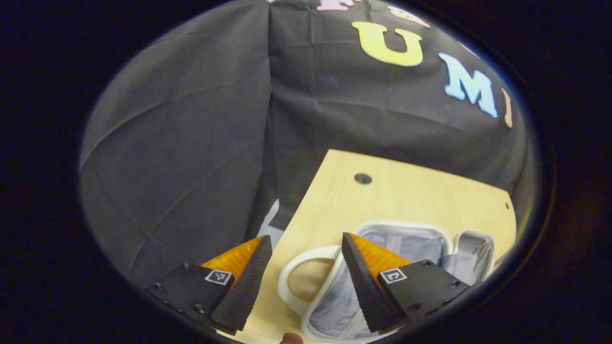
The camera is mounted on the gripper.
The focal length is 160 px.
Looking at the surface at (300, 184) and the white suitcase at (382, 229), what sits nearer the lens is the white suitcase at (382, 229).
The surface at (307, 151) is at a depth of 93.7 cm.
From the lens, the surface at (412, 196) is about 42.9 cm away.
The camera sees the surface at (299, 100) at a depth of 77.0 cm.
